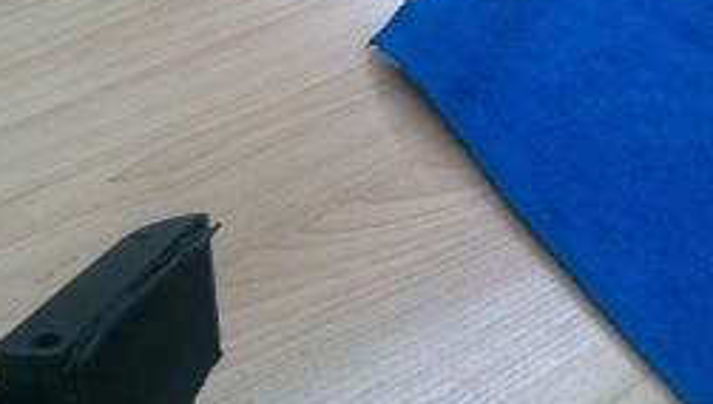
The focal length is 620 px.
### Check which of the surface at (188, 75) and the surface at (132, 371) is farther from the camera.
The surface at (188, 75).

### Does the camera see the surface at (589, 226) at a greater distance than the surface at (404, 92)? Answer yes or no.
No.

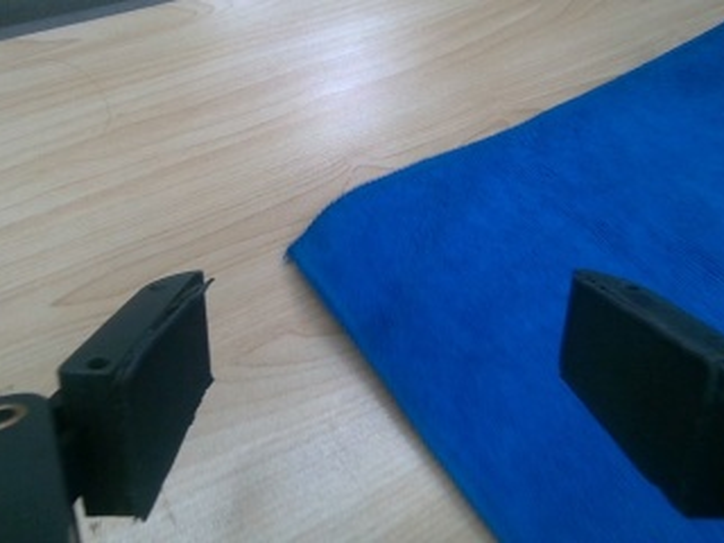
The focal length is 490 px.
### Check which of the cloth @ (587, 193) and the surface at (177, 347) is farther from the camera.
The cloth @ (587, 193).

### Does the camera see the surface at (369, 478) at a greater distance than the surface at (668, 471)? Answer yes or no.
Yes.

